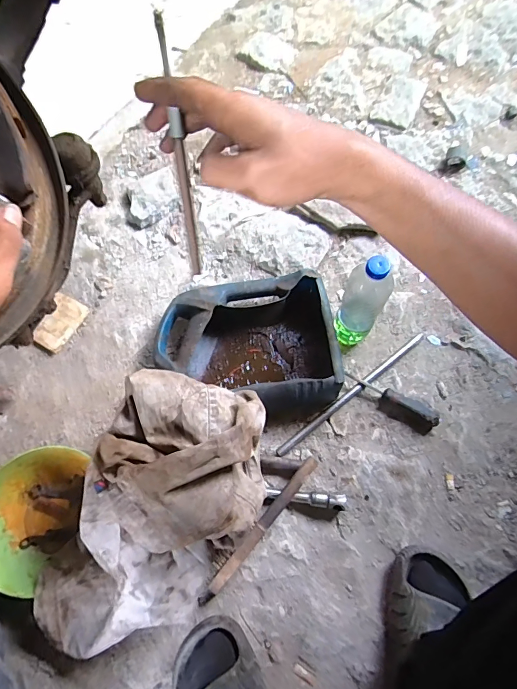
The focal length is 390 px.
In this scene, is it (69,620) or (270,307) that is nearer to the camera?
(69,620)

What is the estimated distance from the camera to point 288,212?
2.734 ft

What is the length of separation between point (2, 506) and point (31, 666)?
0.228 m

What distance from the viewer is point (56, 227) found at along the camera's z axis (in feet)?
1.049

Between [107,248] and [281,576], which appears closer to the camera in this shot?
[281,576]

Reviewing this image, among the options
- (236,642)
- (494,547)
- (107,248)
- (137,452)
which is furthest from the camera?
(107,248)

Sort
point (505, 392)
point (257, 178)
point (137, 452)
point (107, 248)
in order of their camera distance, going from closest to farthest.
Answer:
point (257, 178) → point (137, 452) → point (505, 392) → point (107, 248)

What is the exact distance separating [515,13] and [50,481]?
1441 millimetres

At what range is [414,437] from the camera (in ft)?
2.177

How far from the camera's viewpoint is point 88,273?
78.4 cm

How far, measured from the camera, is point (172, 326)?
2.457 feet

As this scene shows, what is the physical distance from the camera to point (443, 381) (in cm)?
70.4

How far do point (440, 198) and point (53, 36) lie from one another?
1316mm

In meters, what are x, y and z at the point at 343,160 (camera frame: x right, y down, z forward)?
(0.054, -0.118, 0.252)

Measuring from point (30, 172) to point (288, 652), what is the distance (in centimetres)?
65.6

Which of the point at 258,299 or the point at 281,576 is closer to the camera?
the point at 281,576

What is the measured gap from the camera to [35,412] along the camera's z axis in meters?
0.696

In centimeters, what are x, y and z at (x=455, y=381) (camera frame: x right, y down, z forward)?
(35.1, 6.6, 70.6)

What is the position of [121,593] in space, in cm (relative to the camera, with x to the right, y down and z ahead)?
(-16.2, 29.3, 46.4)

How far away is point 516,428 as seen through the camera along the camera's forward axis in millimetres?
649

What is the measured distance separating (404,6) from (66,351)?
1.160m

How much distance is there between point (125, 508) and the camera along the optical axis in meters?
0.460

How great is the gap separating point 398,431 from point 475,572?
220 millimetres
